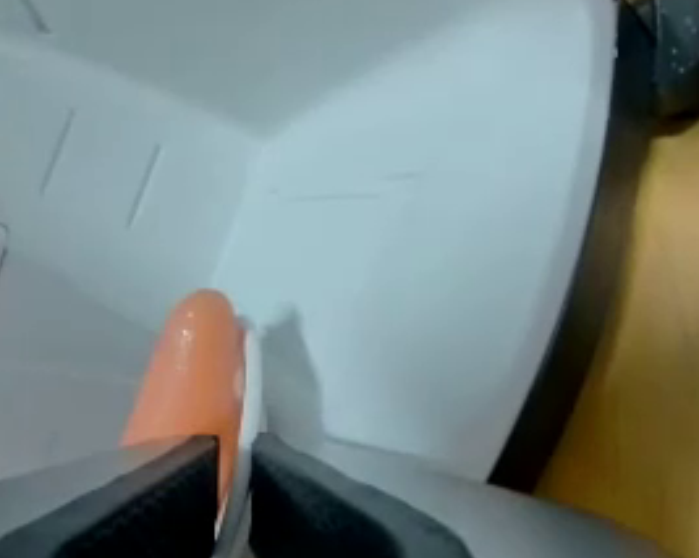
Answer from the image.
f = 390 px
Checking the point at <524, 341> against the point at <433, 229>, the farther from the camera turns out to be the point at <433, 229>.
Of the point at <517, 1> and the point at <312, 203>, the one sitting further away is the point at <312, 203>.
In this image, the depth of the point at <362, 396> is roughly 106 mm.
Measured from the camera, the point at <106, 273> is 215 mm away.
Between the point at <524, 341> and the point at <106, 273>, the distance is 230 mm.
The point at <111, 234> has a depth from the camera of 213 mm.
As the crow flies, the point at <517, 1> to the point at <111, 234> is 233 mm.
